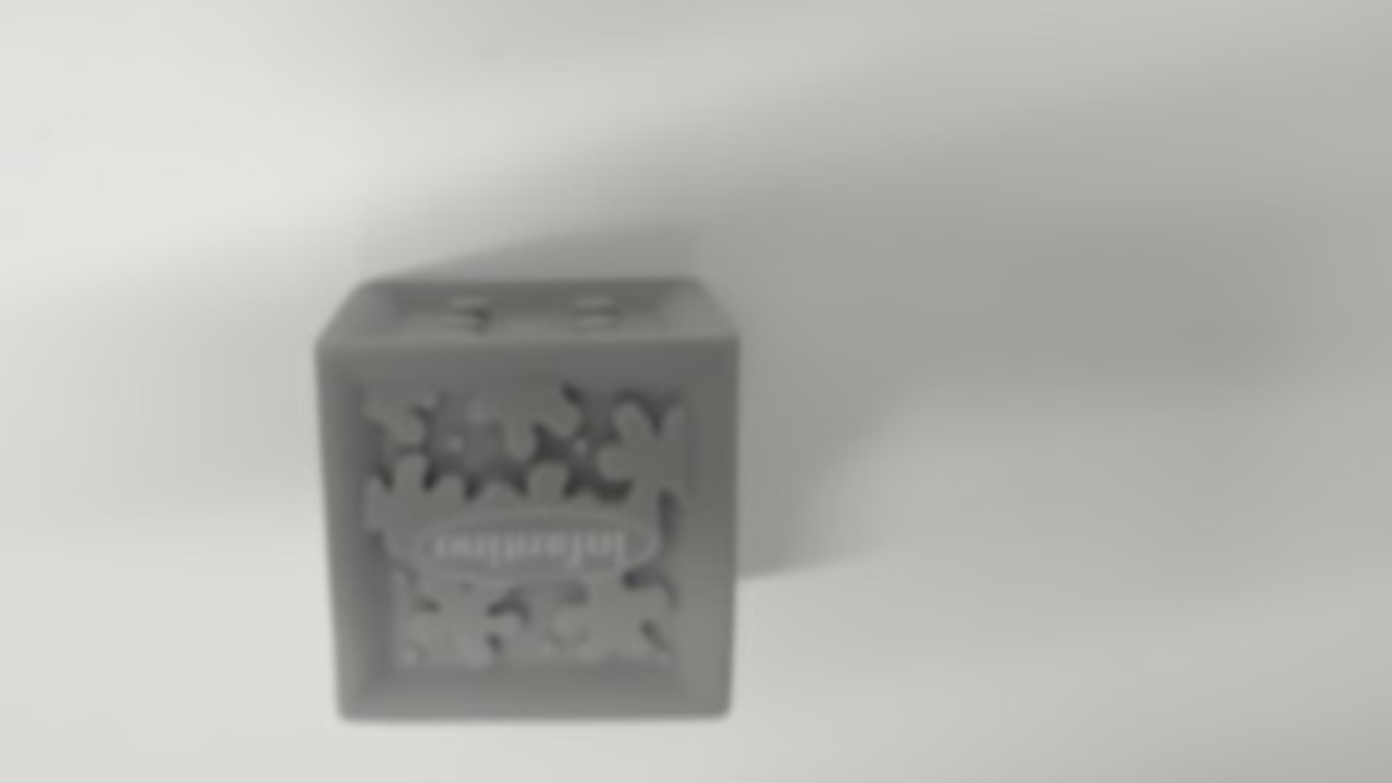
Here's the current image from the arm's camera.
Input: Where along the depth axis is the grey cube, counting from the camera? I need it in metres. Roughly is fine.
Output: 0.19 metres
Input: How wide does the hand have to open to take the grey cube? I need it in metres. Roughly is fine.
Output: 0.05 metres
